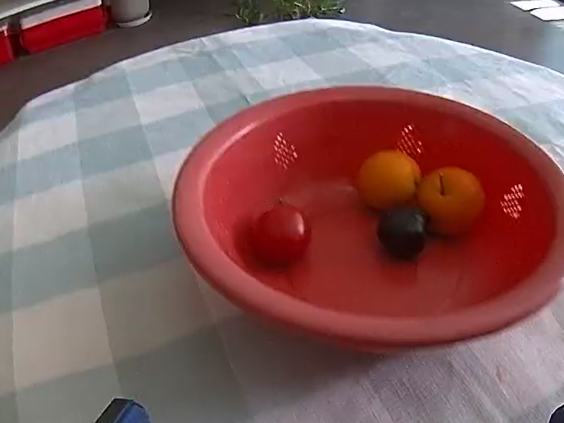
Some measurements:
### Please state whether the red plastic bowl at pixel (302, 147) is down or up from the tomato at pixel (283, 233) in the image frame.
up

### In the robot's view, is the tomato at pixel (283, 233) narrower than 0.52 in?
No

